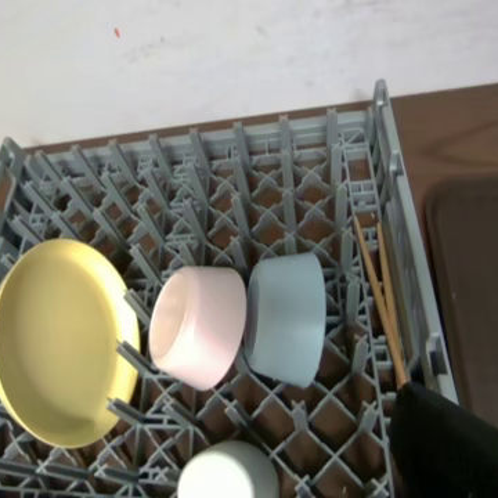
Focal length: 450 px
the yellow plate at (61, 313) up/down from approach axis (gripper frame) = 16.8 centimeters down
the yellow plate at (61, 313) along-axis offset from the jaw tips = 28.2 centimeters
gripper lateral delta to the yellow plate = 11.7 centimeters to the left
